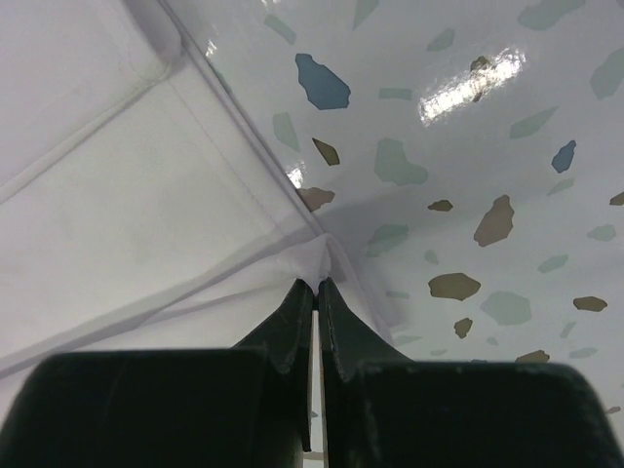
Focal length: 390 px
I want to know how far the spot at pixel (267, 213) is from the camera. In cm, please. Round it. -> About 15cm
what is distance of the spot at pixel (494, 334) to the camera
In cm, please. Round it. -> About 18cm
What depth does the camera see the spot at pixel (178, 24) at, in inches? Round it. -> About 5in
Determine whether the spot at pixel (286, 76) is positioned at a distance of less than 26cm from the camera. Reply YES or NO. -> YES
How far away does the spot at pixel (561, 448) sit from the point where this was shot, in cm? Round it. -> About 3cm
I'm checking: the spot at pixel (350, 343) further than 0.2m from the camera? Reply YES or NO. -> NO
